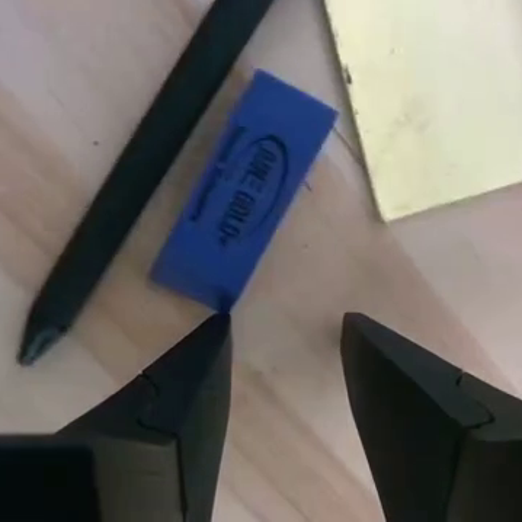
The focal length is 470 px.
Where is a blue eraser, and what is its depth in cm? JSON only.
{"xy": [243, 192], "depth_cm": 9.4}
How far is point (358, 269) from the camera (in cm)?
10.2
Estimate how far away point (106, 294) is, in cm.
9.8
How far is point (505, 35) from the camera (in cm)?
9.7
